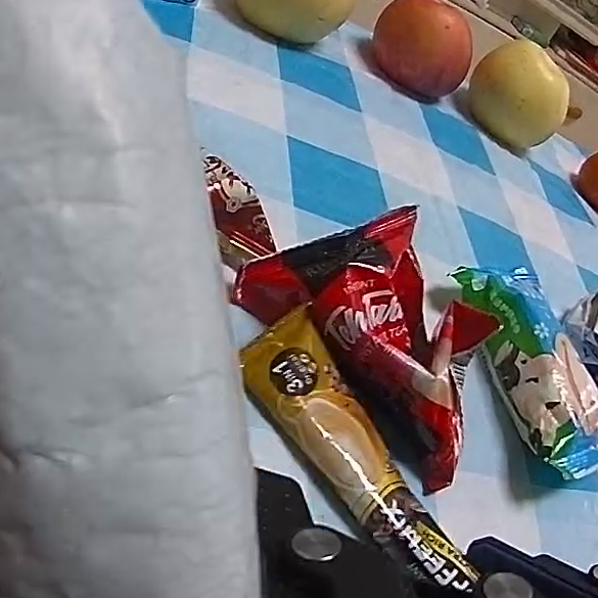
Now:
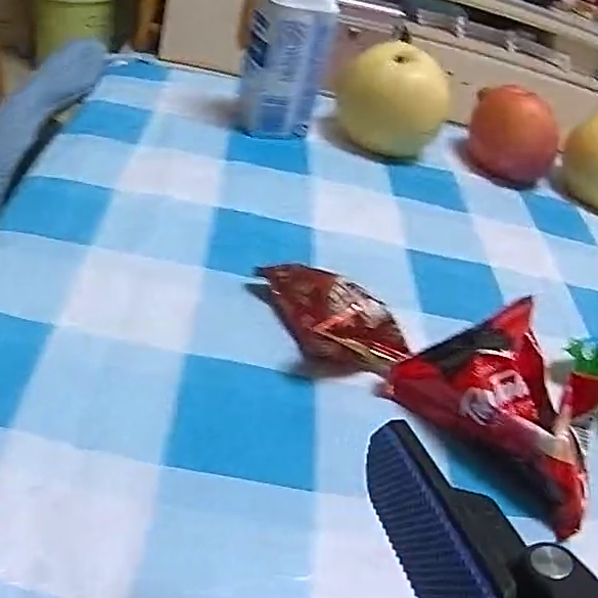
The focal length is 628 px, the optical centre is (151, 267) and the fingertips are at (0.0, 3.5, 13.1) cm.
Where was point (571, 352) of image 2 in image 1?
[459, 279]
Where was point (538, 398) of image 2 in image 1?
[412, 325]
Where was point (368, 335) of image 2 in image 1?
[227, 221]
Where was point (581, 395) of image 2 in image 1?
[462, 328]
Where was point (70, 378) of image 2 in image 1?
out of view
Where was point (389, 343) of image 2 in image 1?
[251, 234]
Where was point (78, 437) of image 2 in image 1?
out of view
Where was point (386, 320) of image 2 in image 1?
[251, 205]
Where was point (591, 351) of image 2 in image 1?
[481, 282]
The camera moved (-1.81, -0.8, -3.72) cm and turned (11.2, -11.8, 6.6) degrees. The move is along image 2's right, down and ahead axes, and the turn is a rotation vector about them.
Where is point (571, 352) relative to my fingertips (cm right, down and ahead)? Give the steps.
Match in image 1: (459, 279)
Lens distortion: too large to triangulate
Estimated depth ~ 24.9 cm
Right of the camera ~ 20.1 cm
Down from the camera ~ 4.0 cm
Offset = (right, down, depth) - fingertips = (20.1, 4.0, 24.9) - (0.0, 3.5, 13.1) = (20.1, 0.5, 11.8) cm
Between the fingers? no
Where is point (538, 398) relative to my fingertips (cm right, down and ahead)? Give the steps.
Match in image 1: (412, 325)
Lens distortion: too large to triangulate
Estimated depth ~ 21.6 cm
Right of the camera ~ 15.7 cm
Down from the camera ~ 5.3 cm
Offset = (right, down, depth) - fingertips = (15.7, 5.3, 21.6) - (0.0, 3.5, 13.1) = (15.7, 1.8, 8.5) cm
Between the fingers? no
